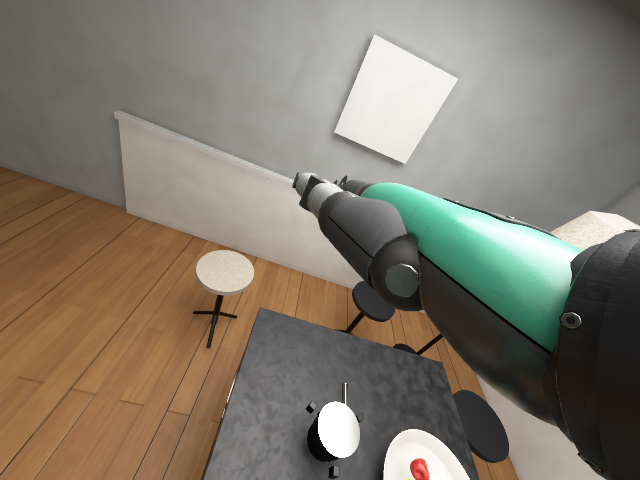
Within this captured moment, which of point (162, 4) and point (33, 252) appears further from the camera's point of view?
point (33, 252)

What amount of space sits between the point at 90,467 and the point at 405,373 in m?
1.569

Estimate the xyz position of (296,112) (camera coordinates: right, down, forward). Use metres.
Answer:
(-0.172, -0.933, 1.849)

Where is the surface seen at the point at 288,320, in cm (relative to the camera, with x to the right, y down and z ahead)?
(-13.9, 35.5, 111.6)

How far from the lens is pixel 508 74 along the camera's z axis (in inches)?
63.92

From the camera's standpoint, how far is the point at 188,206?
234.6cm

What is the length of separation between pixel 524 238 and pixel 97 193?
10.521 feet

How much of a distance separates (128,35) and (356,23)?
4.846 feet

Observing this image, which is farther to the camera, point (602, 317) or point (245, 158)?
point (245, 158)

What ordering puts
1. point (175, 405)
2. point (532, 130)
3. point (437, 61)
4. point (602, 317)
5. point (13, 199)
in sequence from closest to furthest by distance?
1. point (602, 317)
2. point (175, 405)
3. point (437, 61)
4. point (532, 130)
5. point (13, 199)

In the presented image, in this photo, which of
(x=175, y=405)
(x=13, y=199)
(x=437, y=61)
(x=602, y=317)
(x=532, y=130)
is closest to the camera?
(x=602, y=317)

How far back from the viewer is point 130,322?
174.5 centimetres

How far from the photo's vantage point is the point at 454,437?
100.3 cm

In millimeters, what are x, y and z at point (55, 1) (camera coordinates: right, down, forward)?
(-1649, -1487, 1576)

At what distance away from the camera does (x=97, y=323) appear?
1667 millimetres

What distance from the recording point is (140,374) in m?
1.552

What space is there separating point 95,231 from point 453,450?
2.851 meters

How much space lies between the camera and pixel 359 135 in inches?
72.82

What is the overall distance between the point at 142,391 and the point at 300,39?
235.6cm

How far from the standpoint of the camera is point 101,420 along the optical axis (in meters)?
1.344

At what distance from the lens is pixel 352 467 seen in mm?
804

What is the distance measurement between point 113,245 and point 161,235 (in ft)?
1.206

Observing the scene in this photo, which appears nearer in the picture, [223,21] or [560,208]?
[223,21]
